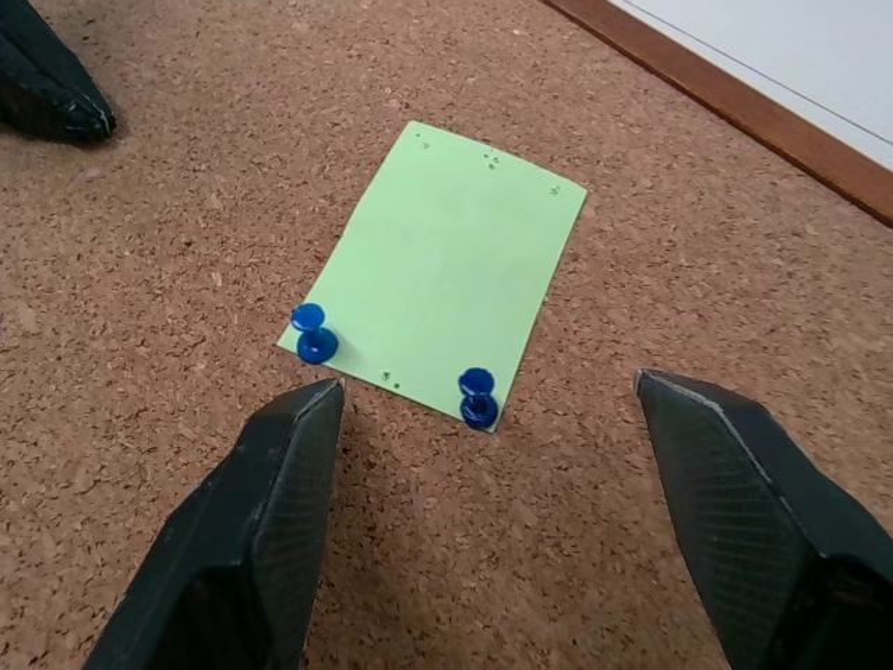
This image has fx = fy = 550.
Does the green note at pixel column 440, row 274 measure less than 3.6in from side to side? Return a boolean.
True

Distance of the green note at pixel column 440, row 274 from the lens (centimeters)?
Approx. 12.7cm.

